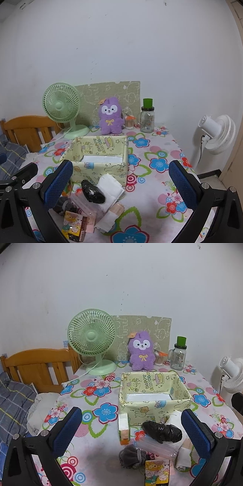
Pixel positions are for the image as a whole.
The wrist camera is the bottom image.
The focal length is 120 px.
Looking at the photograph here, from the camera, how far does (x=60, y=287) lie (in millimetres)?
563

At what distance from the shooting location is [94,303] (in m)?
0.620

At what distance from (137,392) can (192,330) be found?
0.566 m

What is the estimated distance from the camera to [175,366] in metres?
0.623

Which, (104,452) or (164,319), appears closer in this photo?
(104,452)

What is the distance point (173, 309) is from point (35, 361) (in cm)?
101.8

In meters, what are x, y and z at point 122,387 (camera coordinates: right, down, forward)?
(0.002, 0.065, 0.330)

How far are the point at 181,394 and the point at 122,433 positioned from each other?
0.212 meters

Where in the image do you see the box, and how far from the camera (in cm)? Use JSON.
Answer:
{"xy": [155, 393], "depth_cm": 42.3}

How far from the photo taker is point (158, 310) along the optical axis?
625 millimetres

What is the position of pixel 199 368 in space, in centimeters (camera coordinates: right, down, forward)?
(58.2, 2.0, 75.7)

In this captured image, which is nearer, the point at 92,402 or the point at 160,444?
the point at 160,444

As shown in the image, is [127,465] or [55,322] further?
[55,322]

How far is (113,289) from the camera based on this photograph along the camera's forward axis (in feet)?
1.912

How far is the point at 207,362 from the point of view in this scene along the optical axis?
0.734m

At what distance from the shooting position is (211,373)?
0.767m

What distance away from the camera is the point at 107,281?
0.562 m

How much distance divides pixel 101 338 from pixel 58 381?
1.826ft
